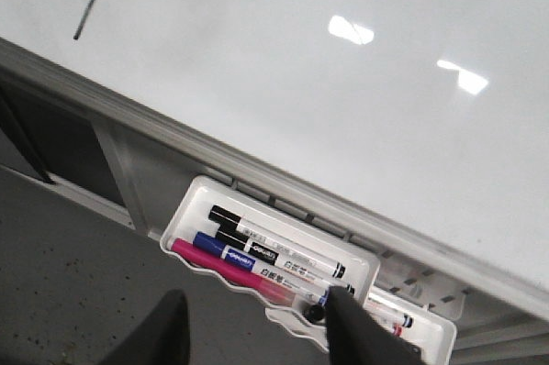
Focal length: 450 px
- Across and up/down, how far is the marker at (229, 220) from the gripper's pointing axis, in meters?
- 0.025 meters to the left, 0.106 meters down
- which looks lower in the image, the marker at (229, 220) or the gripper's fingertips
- the gripper's fingertips
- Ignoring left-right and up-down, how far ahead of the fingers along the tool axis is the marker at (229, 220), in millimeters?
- 308 millimeters
